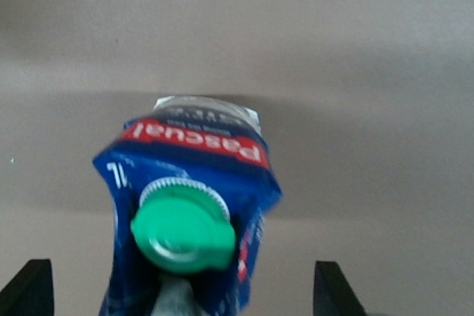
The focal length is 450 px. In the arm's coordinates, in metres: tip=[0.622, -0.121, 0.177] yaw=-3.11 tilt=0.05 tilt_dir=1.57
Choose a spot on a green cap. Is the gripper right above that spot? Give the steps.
Green cap: pixel (182, 232)
Going straight down, the gripper lands at: (182, 287)
Error right in the image ~ 0.002 m
Error up in the image ~ 0.027 m
Image right, in the arm's axes = (cos(yaw), sin(yaw)) = (cos(-3.11), sin(-3.11)) = (-1.000, -0.032)
Image up, in the arm's axes = (-sin(yaw), cos(yaw)) = (0.032, -1.000)
Move = error right * image right + error up * image up = 0.002 * (-1.000, -0.032) + 0.027 * (0.032, -1.000) = (-0.001, -0.027) m
New position = tip + move = (0.622, -0.121) + (-0.001, -0.027) = (0.621, -0.148) m
Length of the move = sqrt((-0.001)**2 + (-0.027)**2) = 0.027 m
Lined up (within 0.02 m)? 0.027 >= 0.02, so no
